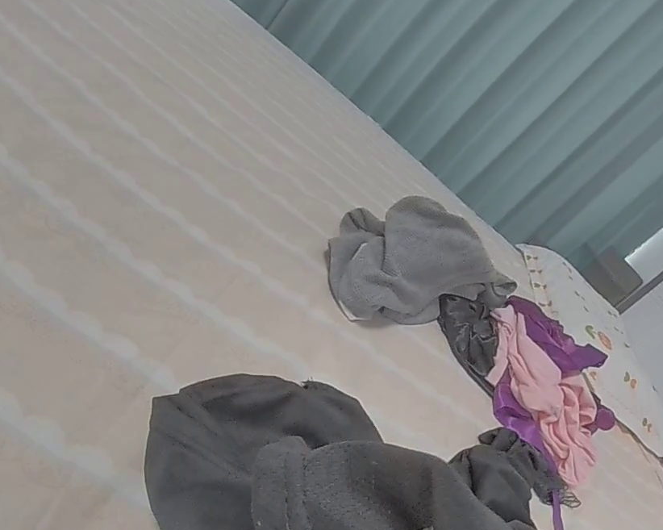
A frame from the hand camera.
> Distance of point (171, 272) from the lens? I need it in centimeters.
Approximately 34.3cm.
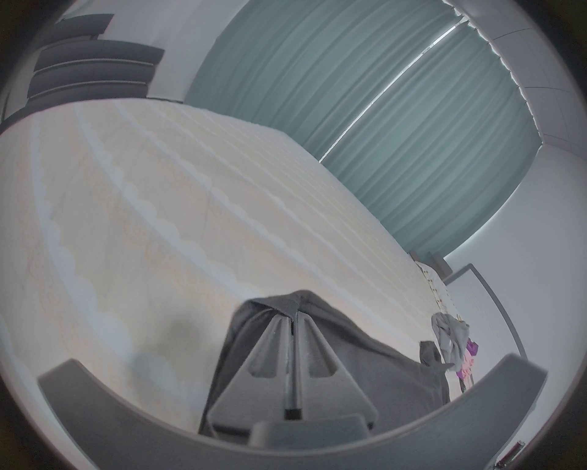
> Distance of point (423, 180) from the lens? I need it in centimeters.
Approximately 110.3cm.
